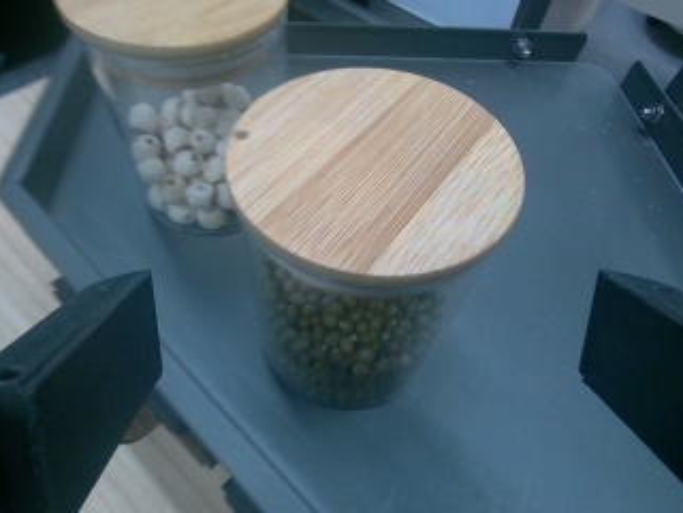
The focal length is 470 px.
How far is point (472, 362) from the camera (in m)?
0.159
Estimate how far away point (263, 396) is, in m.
0.150
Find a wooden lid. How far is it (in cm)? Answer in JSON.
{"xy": [376, 176], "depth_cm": 9.7}
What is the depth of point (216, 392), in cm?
15.0
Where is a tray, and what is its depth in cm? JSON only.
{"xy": [498, 439], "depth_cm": 14.4}
